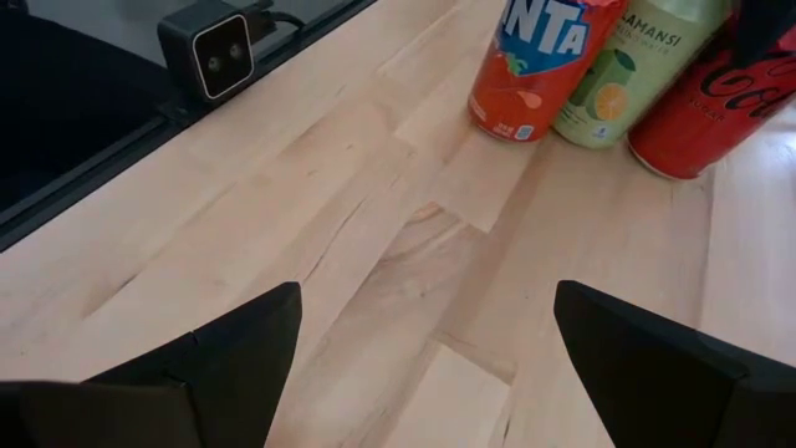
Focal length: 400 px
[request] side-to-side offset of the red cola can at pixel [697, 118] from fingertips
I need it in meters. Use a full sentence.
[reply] The lateral move that lines the hand up with the red cola can at pixel [697, 118] is 0.196 metres right.
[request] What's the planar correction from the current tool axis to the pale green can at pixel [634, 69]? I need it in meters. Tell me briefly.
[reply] Move 0.141 metres right and 0.060 metres up.
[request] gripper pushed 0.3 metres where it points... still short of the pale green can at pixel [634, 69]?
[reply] Nope
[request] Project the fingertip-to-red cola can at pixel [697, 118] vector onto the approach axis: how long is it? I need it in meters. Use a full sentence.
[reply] The forward distance from the fingertips along the tool axis to the red cola can at pixel [697, 118] is 0.186 metres.
